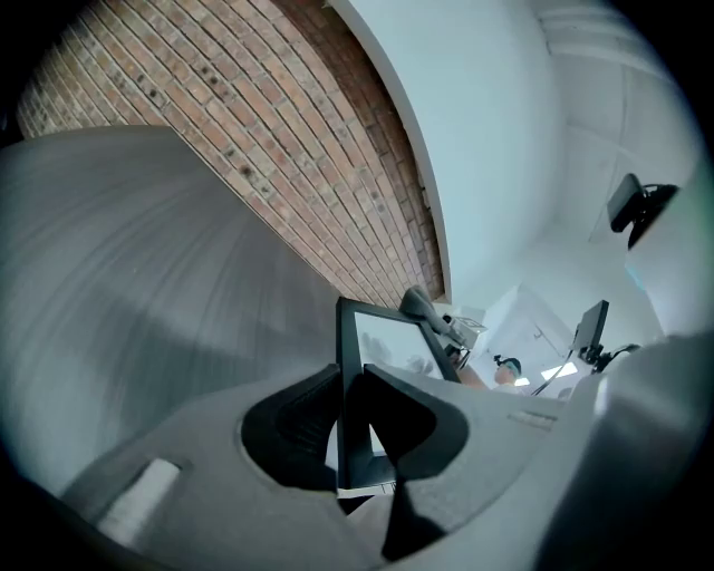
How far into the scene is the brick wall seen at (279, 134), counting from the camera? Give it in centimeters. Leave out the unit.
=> 44.3
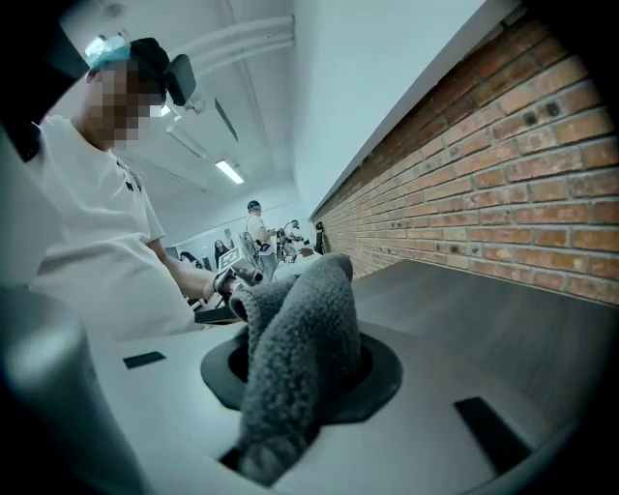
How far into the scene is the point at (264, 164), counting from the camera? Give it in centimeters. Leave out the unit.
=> 355.2
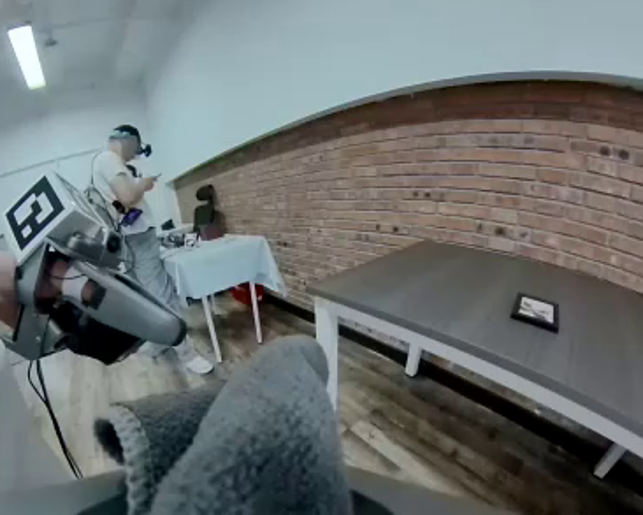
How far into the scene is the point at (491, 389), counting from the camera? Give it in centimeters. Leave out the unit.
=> 122.2
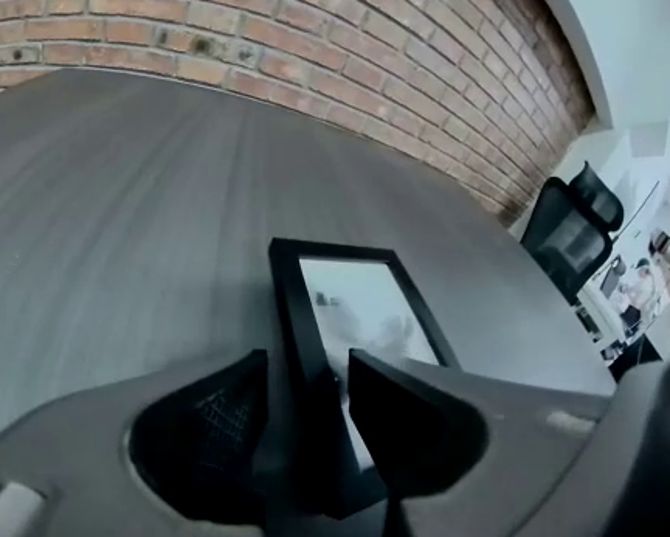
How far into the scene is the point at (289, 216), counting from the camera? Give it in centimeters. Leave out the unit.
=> 21.0
